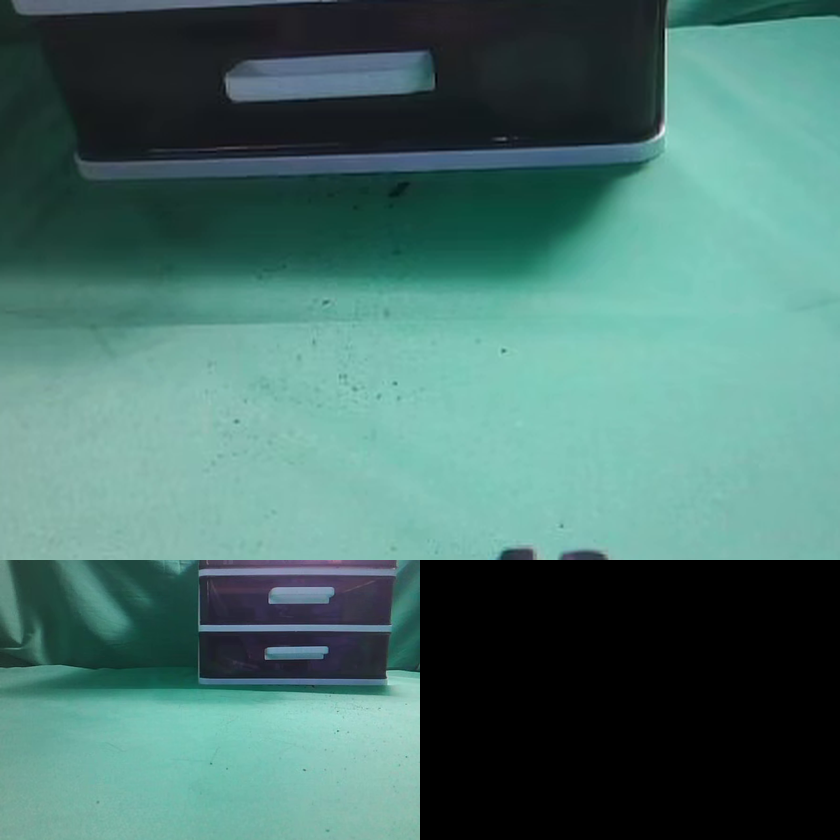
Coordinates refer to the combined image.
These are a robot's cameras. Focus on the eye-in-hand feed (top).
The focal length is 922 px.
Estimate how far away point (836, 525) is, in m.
0.288
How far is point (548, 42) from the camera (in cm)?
45.5
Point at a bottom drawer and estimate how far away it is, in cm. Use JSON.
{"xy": [350, 79], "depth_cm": 44.8}
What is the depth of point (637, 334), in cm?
37.3
